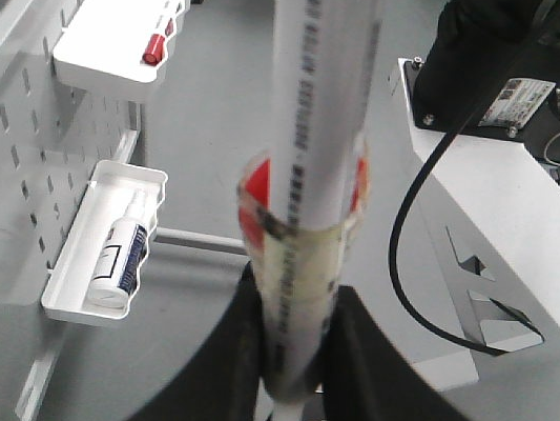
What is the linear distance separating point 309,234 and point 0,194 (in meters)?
0.370

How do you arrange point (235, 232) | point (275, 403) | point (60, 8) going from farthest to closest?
point (235, 232)
point (60, 8)
point (275, 403)

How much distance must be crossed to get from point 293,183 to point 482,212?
0.356m

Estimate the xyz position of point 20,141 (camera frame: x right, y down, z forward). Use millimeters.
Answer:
(-198, -53, 403)

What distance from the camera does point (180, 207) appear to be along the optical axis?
1233mm

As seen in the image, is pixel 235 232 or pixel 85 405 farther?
pixel 235 232

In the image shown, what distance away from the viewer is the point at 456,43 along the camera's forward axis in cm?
36.3

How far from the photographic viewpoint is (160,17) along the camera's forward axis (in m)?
0.512

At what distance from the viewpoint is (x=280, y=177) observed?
0.251 feet

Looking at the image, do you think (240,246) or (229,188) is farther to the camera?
(229,188)

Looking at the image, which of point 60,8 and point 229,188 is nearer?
point 60,8

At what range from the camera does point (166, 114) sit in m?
1.398

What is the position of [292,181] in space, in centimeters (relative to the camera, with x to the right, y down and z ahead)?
(0.2, -0.4, 7.5)

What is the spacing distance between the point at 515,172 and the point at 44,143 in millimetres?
394

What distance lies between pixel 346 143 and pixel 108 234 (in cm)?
54.8

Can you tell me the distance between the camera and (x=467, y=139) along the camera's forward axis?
404 mm

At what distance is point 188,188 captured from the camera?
49.93 inches

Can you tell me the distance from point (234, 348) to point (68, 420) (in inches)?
38.29

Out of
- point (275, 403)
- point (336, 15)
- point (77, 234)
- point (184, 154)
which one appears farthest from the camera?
point (184, 154)

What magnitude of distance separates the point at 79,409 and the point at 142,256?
0.501 m

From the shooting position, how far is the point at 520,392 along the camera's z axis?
46.3 cm

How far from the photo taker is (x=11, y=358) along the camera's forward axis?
0.475 meters

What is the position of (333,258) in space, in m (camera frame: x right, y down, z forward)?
(0.009, 0.008, 0.087)
